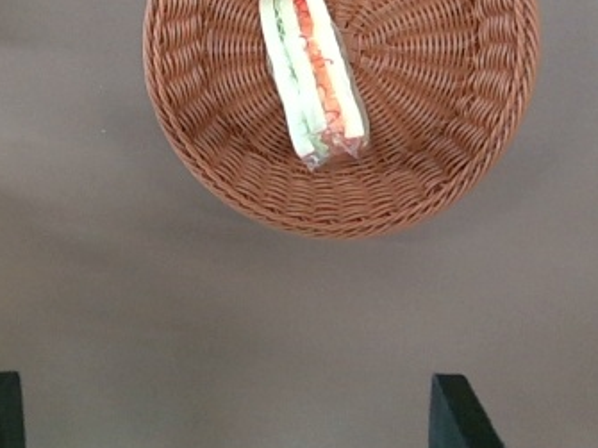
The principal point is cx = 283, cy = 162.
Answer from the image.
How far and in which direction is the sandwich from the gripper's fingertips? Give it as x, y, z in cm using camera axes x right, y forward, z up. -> (3.0, 31.5, 11.5)
